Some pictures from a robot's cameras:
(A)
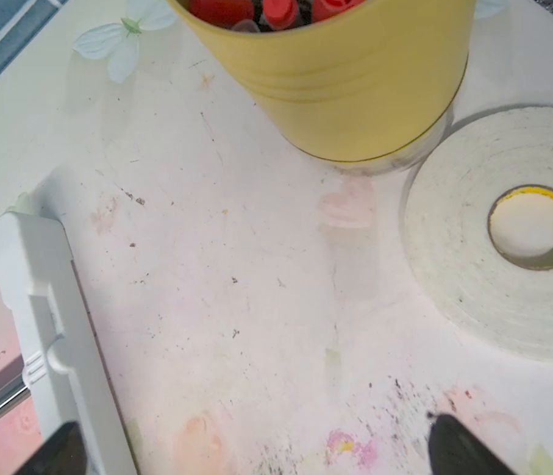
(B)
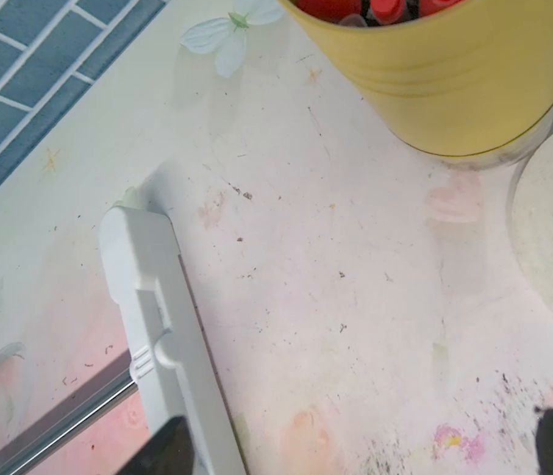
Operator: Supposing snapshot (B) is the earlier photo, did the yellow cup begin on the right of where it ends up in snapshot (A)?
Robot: yes
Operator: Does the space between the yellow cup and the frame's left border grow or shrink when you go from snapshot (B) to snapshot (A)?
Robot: shrink
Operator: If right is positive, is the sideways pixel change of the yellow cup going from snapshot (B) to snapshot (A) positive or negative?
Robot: negative
